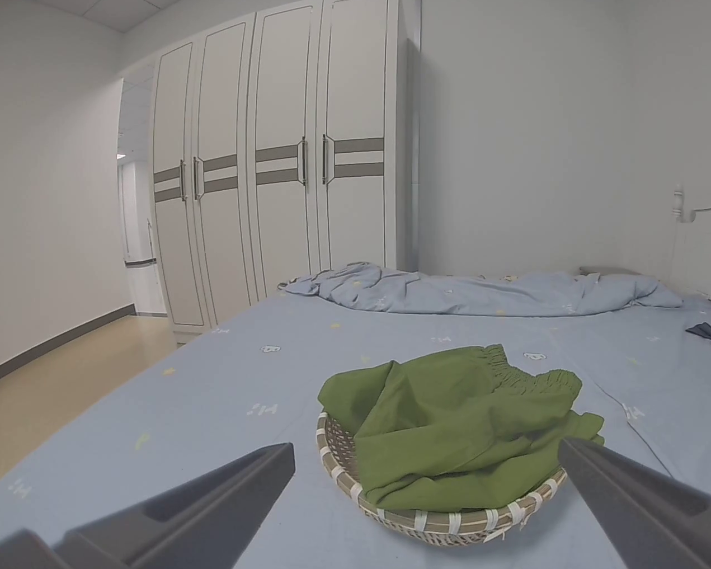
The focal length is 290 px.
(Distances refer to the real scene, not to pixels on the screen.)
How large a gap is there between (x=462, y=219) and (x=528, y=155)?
0.61m

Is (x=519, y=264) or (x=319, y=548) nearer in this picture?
(x=319, y=548)

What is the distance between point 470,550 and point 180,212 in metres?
2.02

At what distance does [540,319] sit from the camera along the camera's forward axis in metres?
0.74

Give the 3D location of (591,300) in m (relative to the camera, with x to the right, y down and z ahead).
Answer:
(0.783, 0.043, 0.763)

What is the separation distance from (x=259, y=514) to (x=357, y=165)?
56.59 inches

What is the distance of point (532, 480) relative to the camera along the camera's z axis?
175 millimetres

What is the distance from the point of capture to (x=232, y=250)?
5.390 ft

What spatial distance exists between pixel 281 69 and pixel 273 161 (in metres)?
0.50

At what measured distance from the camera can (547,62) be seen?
1363 millimetres

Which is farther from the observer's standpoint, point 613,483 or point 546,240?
point 546,240

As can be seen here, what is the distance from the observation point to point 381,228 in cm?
140.0

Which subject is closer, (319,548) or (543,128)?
(319,548)

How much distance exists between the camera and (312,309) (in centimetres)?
99.8

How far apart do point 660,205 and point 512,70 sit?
1.27 metres

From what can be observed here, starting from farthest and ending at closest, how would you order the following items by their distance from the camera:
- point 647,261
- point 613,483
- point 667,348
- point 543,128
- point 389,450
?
1. point 543,128
2. point 647,261
3. point 667,348
4. point 389,450
5. point 613,483

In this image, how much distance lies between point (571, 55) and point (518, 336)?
81.68 inches

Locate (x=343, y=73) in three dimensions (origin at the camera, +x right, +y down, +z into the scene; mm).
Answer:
(-106, -1032, 1273)

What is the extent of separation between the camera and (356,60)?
124.1cm

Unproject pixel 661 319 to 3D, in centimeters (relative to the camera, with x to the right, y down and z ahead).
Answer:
(101.0, 10.2, 61.8)

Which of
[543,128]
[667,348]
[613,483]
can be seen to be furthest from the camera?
[543,128]

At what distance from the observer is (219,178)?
61.61 inches

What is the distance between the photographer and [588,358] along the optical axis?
0.49 meters
